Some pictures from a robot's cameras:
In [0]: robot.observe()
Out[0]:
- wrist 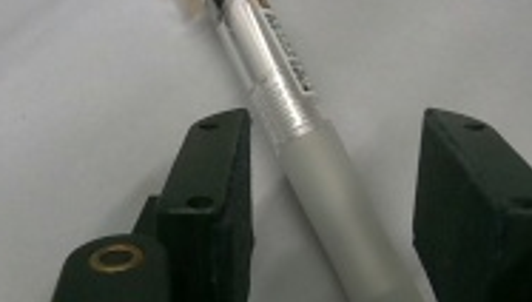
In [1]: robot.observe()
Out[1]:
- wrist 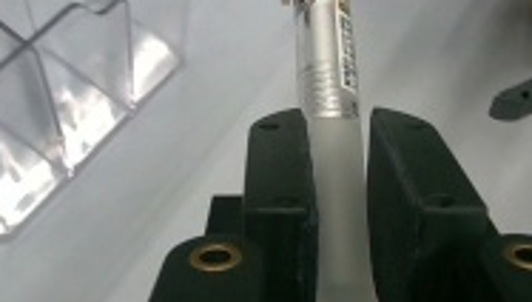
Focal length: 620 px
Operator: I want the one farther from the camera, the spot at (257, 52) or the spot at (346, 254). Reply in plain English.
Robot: Between the spot at (257, 52) and the spot at (346, 254), the greater distance from the camera belongs to the spot at (257, 52).
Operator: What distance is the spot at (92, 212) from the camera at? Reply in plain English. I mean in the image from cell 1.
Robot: The camera sees the spot at (92, 212) at a depth of 27.5 centimeters.
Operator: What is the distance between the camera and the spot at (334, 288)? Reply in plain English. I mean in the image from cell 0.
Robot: The distance from the camera to the spot at (334, 288) is 11.0 centimeters.
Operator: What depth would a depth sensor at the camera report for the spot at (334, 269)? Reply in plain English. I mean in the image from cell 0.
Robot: The camera is separated from the spot at (334, 269) by 11.2 centimeters.
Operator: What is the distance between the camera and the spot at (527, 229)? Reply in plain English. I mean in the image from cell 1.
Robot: The depth of the spot at (527, 229) is 30.2 centimeters.
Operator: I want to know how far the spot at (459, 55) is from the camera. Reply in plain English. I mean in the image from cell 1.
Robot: The distance between the camera and the spot at (459, 55) comes out to 34.5 centimeters.
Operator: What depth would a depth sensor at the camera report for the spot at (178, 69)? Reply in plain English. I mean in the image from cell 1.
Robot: The camera sees the spot at (178, 69) at a depth of 31.4 centimeters.
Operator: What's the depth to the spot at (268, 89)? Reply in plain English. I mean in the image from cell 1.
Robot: The spot at (268, 89) is at a depth of 31.7 centimeters.
